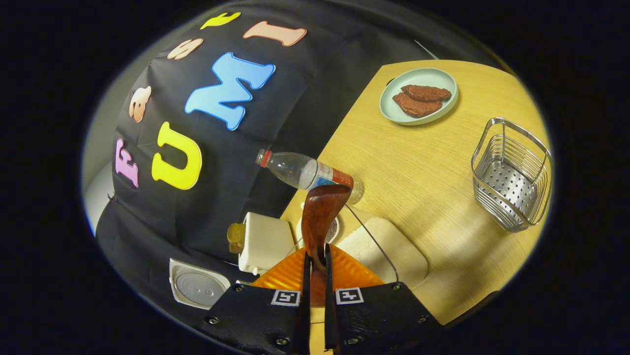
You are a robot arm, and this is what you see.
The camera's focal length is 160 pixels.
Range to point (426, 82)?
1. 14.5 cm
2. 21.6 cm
2
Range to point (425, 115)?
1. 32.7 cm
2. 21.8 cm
2
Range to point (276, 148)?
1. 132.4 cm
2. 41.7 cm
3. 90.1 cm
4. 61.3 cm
4
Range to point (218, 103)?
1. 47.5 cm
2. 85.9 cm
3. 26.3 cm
1
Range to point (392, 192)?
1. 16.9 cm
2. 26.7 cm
2
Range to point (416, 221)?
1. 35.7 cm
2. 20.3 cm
2
